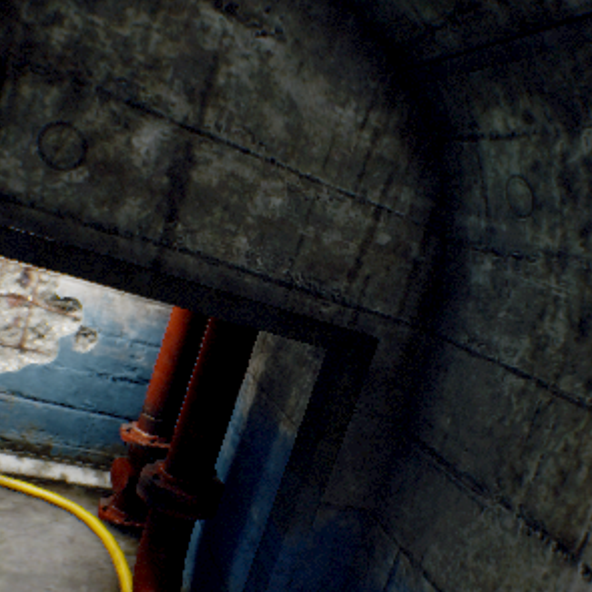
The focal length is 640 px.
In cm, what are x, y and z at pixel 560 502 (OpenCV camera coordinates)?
(64, 50, 148)

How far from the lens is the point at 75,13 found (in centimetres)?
167

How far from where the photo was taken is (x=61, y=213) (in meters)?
1.73

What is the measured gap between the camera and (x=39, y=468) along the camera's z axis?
5.08 m

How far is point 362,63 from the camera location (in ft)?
6.30

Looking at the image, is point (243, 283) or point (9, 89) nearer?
point (9, 89)

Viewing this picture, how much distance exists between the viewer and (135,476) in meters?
4.65

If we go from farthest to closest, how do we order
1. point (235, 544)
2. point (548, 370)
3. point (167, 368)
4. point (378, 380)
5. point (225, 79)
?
point (167, 368)
point (235, 544)
point (378, 380)
point (225, 79)
point (548, 370)

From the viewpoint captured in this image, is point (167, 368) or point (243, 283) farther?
point (167, 368)

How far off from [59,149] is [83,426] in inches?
155

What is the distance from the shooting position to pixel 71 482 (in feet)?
16.9

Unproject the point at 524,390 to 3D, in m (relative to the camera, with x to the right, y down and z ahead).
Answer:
(0.62, 0.26, 1.69)

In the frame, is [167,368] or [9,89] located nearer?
[9,89]

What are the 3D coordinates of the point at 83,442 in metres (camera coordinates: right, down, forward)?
(-1.73, 1.22, 5.21)

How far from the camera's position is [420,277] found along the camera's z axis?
2.10 meters

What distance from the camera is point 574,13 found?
1.27 m

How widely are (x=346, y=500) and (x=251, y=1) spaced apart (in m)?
1.56

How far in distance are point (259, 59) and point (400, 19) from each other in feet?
1.27

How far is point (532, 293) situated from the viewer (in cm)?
171

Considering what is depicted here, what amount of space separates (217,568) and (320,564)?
55.9 inches

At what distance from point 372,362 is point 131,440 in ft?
9.84

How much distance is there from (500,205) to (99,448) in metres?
4.36

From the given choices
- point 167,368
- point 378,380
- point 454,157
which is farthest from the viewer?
point 167,368
